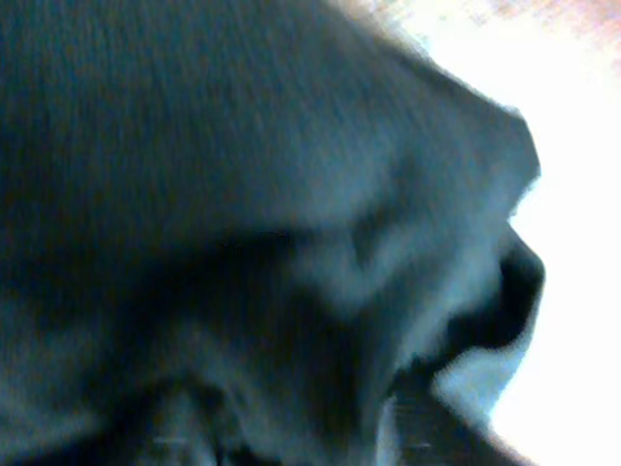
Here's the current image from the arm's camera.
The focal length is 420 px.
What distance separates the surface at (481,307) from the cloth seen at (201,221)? 7.9 centimetres
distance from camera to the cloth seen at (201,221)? 8.8 centimetres
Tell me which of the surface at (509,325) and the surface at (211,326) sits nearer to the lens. the surface at (211,326)
